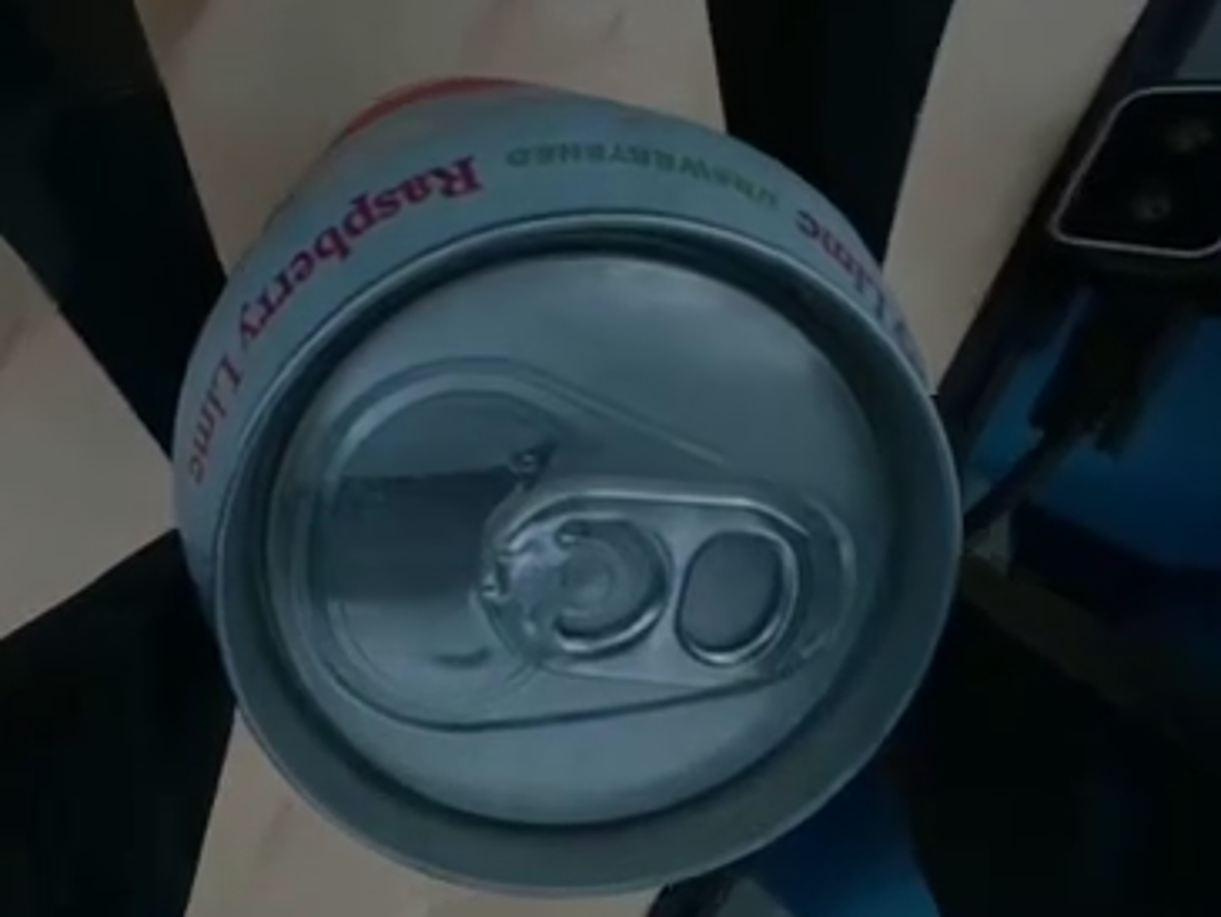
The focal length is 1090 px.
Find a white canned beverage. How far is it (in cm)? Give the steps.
Location: (570, 496)
Endpoints: (205, 599), (919, 361)
Apparent span = √((919 - 205)² + (599 - 361)²) = 753 px
True span ≈ 5.5 cm
Depth = focal length × true span / apparent span = 1090 × 5.5 / 753 = 8.0 cm
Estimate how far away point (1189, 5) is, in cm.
27.7
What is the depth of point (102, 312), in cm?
10.6
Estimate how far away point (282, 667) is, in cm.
8.4
